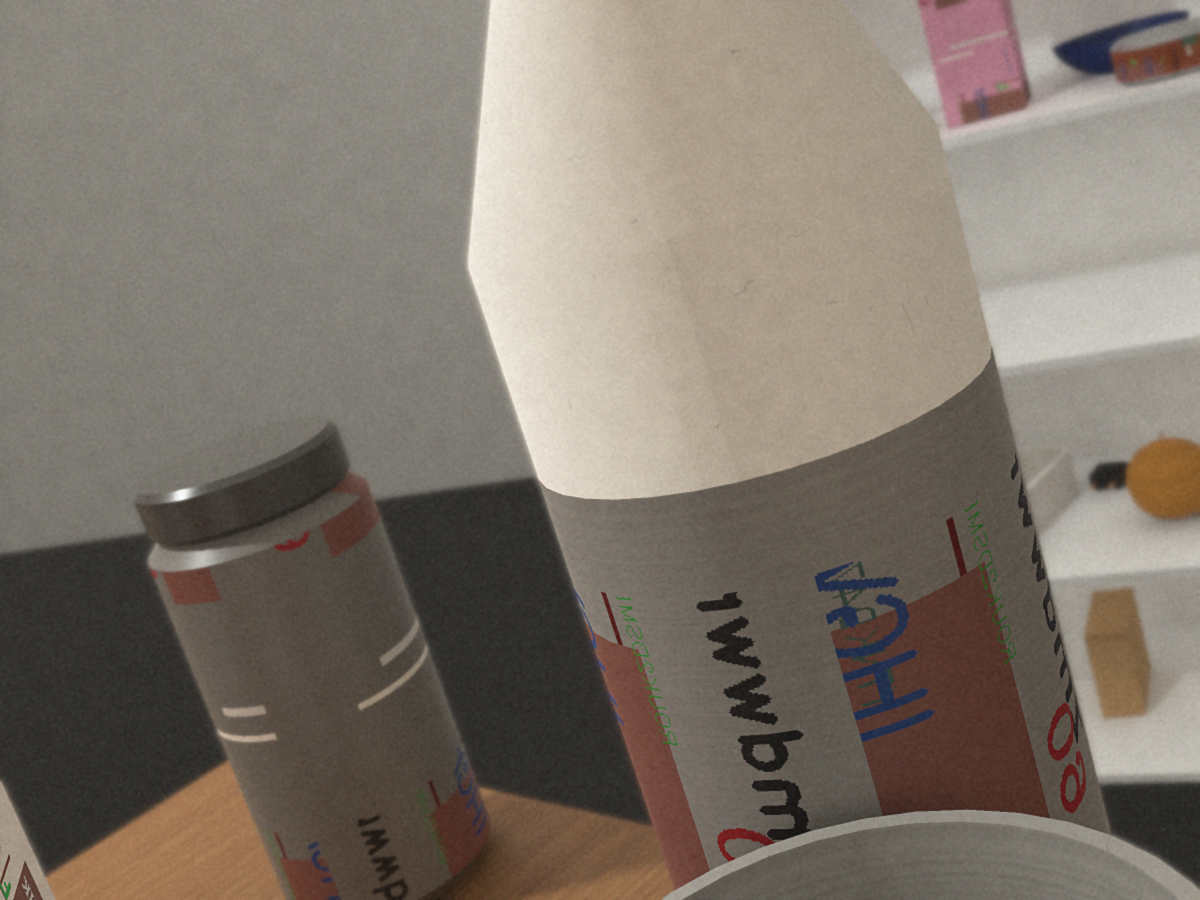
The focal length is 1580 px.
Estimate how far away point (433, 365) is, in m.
3.09
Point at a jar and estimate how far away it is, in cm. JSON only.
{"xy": [313, 664], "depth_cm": 41.4}
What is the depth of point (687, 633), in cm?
23.5
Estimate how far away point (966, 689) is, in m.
0.24
